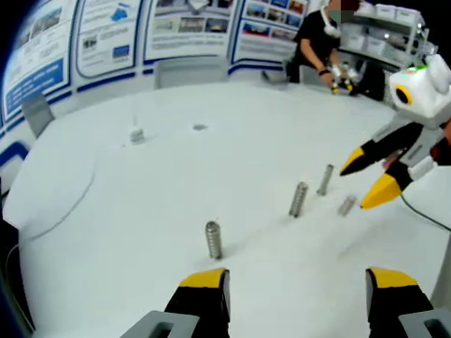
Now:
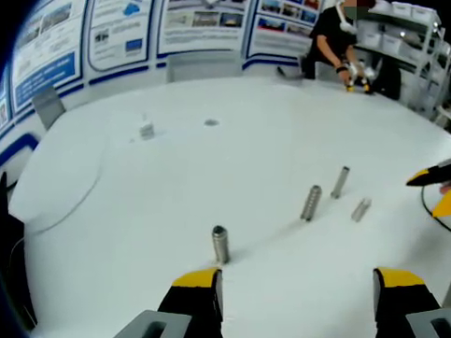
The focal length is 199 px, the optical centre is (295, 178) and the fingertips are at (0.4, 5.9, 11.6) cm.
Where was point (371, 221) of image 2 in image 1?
[357, 216]
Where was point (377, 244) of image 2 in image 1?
[365, 239]
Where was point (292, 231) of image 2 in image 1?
[281, 227]
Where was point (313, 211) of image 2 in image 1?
[300, 207]
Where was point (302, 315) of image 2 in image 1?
[296, 310]
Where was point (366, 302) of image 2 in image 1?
[358, 299]
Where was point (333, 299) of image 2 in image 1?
[325, 294]
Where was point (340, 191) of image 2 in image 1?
[326, 188]
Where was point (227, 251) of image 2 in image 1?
[220, 247]
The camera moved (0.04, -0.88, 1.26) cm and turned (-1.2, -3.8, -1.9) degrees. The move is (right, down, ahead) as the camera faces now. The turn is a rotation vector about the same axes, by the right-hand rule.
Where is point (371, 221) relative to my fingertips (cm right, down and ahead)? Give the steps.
In image 1: (357, 216)
Lens distortion: small
Without the rotation = (357, 216) rotated by (1.2, 3.8, 1.9) degrees = (370, 215)
Parallax in y = 215 − 221 = -6 px, too small to triangulate
Estimated depth ≈ 29.9 cm
Right of the camera ≈ 12.3 cm
Down from the camera ≈ 7.0 cm
Offset = (right, down, depth) − fingertips = (12.3, 7.0, 29.9) − (0.4, 5.9, 11.6) = (11.9, 1.1, 18.3) cm
Between the fingers? no
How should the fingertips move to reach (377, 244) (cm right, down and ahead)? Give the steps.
In image 1: (365, 239)
Lens distortion: too large to triangulate
Estimated depth ≈ 26.3 cm
Right of the camera ≈ 12.2 cm
Down from the camera ≈ 9.7 cm
Offset = (right, down, depth) − fingertips = (12.2, 9.7, 26.3) − (0.4, 5.9, 11.6) = (11.8, 3.8, 14.7) cm
Between the fingers? no
